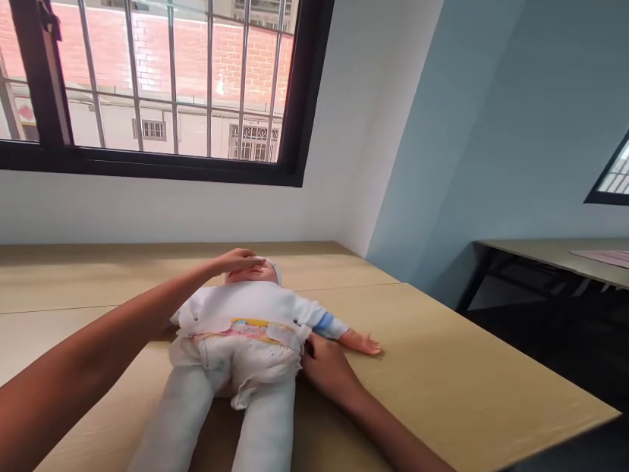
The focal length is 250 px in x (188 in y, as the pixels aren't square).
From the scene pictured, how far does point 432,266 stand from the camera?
113.5 centimetres

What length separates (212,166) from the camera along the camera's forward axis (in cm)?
77.3

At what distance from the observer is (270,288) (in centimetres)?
44.7

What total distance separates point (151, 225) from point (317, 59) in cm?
87.9

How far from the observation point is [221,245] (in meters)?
0.919

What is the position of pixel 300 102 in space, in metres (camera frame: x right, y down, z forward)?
(-0.044, -0.573, 0.767)

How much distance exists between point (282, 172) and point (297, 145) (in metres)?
0.131

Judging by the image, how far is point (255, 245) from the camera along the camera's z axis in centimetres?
93.9

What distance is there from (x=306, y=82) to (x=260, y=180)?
42.7cm

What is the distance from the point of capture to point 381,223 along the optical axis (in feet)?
2.834

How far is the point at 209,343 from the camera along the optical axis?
0.947 feet

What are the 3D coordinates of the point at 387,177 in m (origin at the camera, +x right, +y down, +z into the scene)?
(0.223, -0.243, 0.796)

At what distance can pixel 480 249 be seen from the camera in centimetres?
145.5

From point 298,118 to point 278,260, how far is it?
618mm

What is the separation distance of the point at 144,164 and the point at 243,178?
311 mm

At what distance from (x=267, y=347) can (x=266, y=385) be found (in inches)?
1.78

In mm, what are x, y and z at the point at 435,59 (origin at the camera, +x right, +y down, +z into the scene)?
(326, -636, 679)

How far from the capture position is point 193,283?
32.1 cm

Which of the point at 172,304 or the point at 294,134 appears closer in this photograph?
the point at 172,304
